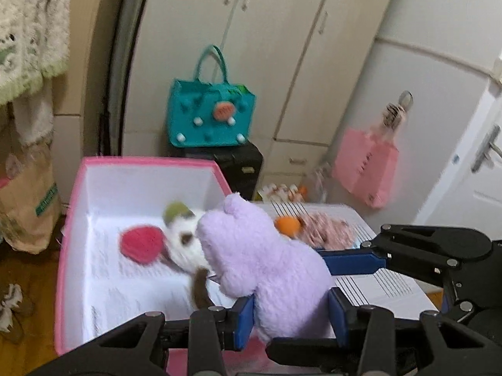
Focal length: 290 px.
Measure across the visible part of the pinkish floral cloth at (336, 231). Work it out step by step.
Real span ≈ 10.3 cm
Edges: (300, 228), (356, 234)
Span in the image = √((356 - 300)² + (234 - 228)²) = 56 px
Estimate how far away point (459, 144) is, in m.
0.860
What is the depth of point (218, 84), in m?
0.935
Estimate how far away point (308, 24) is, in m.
0.964
